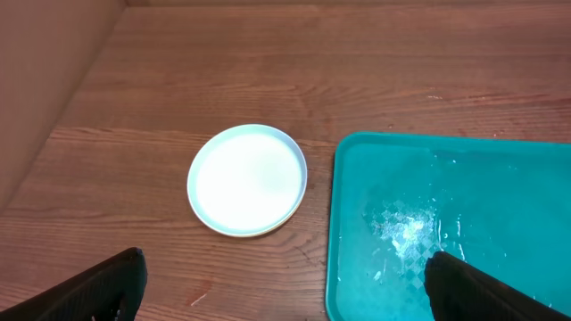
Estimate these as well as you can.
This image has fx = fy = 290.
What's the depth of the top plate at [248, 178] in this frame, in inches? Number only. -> 18.3
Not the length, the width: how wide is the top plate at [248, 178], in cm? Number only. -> 18.5
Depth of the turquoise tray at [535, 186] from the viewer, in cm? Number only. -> 42.1
